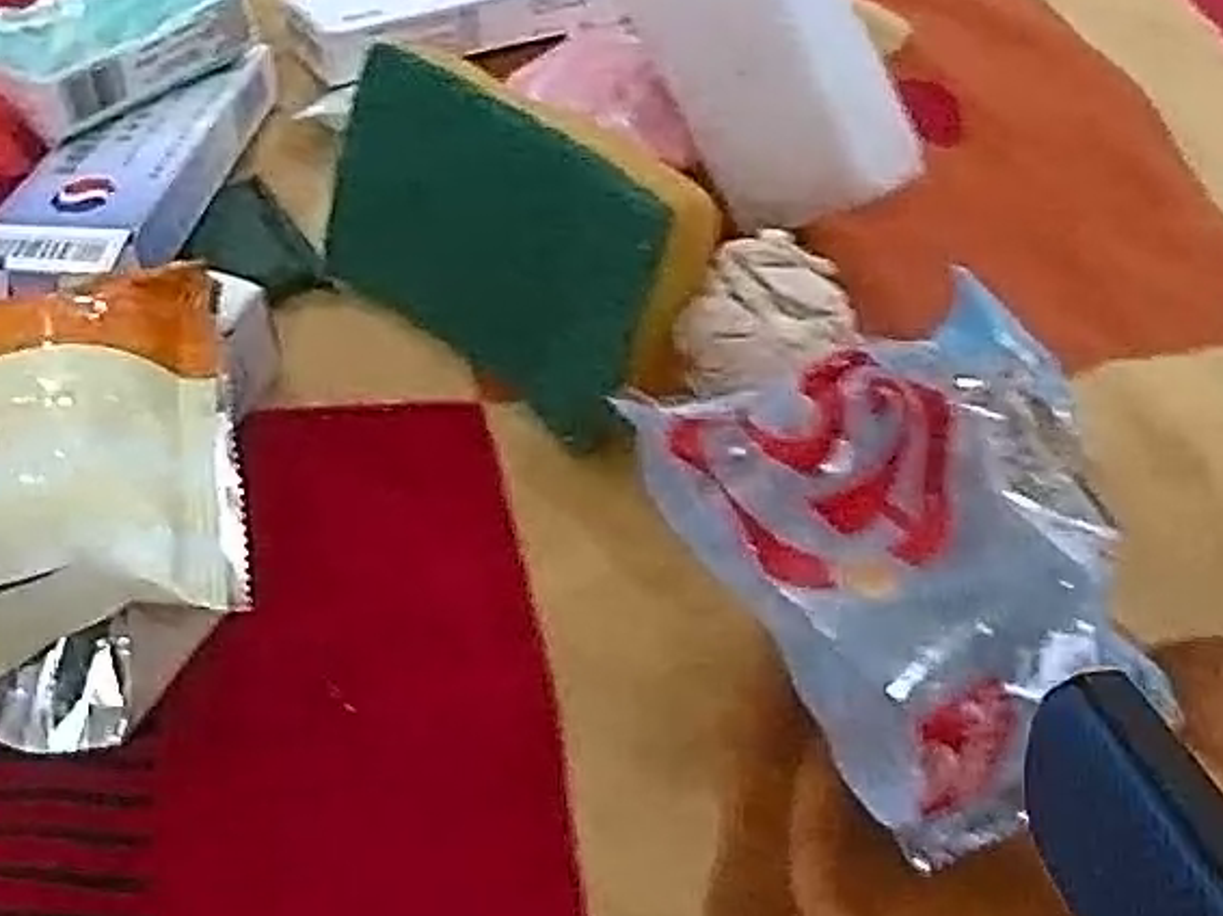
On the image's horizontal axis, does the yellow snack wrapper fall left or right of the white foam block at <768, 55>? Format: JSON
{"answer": "left"}
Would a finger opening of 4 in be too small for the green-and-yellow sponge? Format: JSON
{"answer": false}
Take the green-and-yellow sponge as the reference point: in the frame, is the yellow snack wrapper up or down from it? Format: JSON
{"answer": "down"}
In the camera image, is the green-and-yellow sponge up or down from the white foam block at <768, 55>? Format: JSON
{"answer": "down"}
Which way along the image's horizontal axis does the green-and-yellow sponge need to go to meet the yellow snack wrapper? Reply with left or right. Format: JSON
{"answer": "left"}
